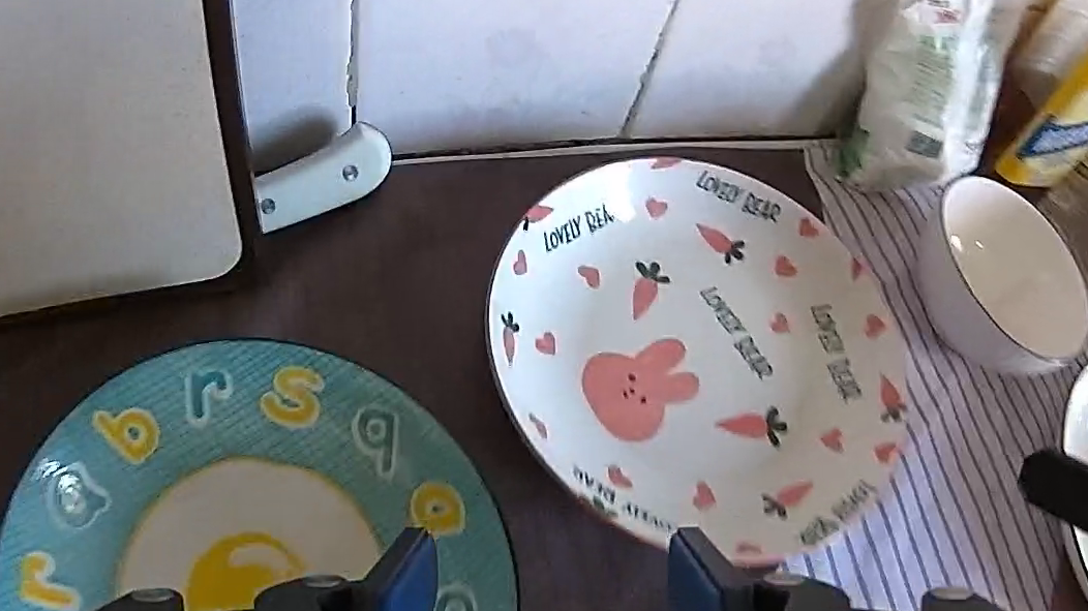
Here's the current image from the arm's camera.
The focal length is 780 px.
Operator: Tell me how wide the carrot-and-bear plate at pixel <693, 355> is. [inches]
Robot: Approx. 7.7 in
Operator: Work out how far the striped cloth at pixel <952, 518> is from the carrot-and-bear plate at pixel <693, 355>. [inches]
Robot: Approx. 6.4 in
